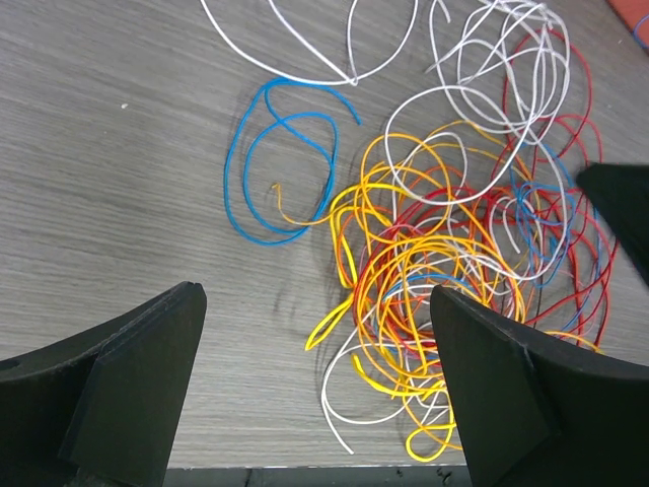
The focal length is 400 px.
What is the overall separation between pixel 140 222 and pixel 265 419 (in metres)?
0.159

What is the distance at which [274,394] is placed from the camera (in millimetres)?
282

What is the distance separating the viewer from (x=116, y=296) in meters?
0.236

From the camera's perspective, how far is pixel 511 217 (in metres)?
0.353

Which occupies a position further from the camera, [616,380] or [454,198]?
[454,198]

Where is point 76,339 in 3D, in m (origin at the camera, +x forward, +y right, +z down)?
(0.090, -0.057, 0.021)

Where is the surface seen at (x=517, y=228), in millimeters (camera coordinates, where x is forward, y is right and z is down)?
(357, 173, -15)

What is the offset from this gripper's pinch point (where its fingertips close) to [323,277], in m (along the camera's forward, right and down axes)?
(0.139, 0.002, 0.005)

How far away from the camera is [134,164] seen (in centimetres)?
23.3

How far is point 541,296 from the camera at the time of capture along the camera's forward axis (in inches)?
14.92

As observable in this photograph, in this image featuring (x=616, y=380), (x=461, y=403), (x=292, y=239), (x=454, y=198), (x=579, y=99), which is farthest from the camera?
(x=579, y=99)

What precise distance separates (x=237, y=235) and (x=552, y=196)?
29.6cm

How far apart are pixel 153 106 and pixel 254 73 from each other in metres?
0.066

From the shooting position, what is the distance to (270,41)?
257mm

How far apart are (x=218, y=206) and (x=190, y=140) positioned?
4.4 cm

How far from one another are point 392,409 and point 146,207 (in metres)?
0.242

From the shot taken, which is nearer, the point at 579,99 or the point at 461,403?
the point at 461,403

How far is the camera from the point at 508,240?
35.5cm

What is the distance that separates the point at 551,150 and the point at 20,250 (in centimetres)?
41.0

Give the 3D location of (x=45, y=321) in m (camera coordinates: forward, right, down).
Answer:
(0.222, -0.158, 0.043)

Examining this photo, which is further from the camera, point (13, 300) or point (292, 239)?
point (292, 239)

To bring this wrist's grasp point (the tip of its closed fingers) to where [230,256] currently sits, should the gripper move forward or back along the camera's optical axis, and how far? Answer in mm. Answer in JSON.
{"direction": "forward", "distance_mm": 111}

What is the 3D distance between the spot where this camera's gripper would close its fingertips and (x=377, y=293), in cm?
13.7

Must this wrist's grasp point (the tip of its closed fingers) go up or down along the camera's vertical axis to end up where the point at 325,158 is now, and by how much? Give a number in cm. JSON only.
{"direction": "up", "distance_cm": 7.9}

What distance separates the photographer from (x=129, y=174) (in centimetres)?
23.2

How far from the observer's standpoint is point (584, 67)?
37.6 centimetres

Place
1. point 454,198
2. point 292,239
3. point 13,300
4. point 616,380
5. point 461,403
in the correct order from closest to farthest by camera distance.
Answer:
point 616,380 < point 461,403 < point 13,300 < point 292,239 < point 454,198
